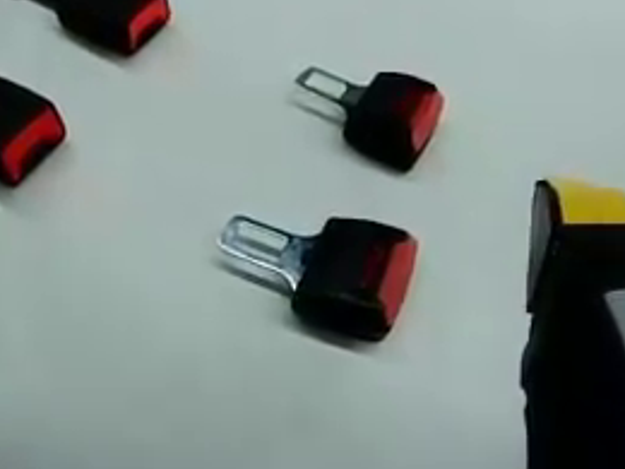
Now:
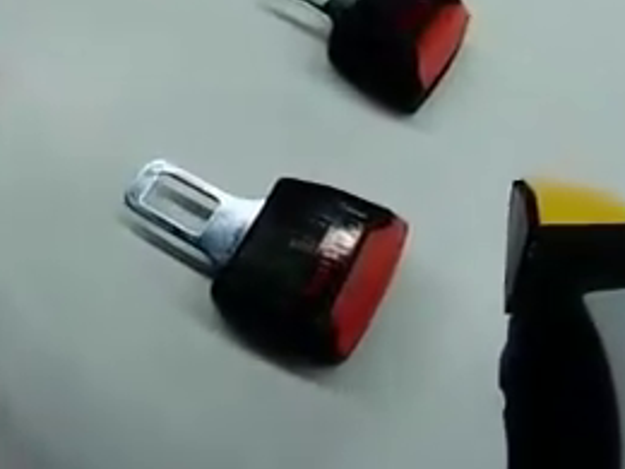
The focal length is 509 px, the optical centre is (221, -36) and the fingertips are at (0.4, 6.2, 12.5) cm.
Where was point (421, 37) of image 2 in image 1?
[412, 117]
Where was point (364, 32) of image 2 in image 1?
[369, 117]
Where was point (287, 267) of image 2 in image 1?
[344, 272]
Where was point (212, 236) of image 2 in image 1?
[285, 263]
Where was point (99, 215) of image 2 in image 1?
[193, 259]
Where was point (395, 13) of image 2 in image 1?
[392, 101]
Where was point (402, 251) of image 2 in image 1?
[416, 258]
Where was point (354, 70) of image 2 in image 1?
[363, 144]
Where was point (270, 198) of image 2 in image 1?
[323, 232]
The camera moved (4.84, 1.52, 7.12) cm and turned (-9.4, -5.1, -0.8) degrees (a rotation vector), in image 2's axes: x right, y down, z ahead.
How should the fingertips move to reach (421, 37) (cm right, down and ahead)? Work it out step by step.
Same point in image 1: (412, 117)
Lens distortion: too large to triangulate
Estimated depth ≈ 18.4 cm
Right of the camera ≈ 7.7 cm
Down from the camera ≈ 2.8 cm
From the fingertips = (right, down, depth) − fingertips = (7.7, 2.8, 18.4) − (0.4, 6.2, 12.5) = (7.3, -3.4, 5.9) cm
Is that point where the fingertips would close? no
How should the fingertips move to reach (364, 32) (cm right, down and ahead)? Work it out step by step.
Same point in image 1: (369, 117)
Lens distortion: too large to triangulate
Estimated depth ≈ 19.1 cm
Right of the camera ≈ 5.6 cm
Down from the camera ≈ 2.6 cm
From the fingertips = (right, down, depth) − fingertips = (5.6, 2.6, 19.1) − (0.4, 6.2, 12.5) = (5.2, -3.6, 6.6) cm
Is that point where the fingertips would close? no
